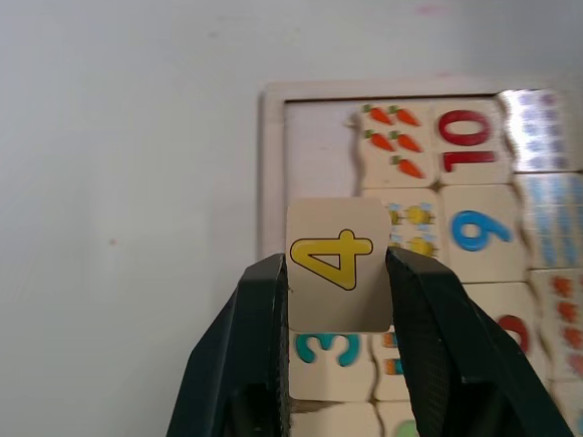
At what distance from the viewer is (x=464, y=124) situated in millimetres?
151

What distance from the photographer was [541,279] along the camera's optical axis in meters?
0.132

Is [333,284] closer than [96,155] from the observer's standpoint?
Yes

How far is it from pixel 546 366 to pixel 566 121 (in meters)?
0.093

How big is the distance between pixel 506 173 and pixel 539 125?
26 millimetres

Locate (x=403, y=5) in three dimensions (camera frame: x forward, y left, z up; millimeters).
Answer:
(176, -50, 96)

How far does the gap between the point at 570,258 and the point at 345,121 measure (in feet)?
0.312

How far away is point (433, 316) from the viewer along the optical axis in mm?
68

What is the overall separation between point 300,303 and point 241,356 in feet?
0.113

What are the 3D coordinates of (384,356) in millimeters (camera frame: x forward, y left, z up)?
(128, -31, -45)

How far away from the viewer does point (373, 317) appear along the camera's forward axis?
9.5 centimetres

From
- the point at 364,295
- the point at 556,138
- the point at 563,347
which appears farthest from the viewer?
the point at 556,138

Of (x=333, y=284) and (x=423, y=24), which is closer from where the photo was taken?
(x=333, y=284)

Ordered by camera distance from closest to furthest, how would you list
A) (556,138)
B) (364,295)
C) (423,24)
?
1. (364,295)
2. (556,138)
3. (423,24)

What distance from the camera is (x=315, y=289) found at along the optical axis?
96 mm

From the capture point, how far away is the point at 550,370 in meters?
0.124

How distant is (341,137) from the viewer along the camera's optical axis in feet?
0.514

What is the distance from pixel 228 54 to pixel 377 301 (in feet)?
0.426

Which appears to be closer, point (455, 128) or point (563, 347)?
point (563, 347)

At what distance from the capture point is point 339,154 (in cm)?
15.4

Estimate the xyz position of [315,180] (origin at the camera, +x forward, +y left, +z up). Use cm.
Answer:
(15.1, -0.9, 1.4)

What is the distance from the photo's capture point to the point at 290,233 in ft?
0.335

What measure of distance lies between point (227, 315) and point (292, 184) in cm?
8.5
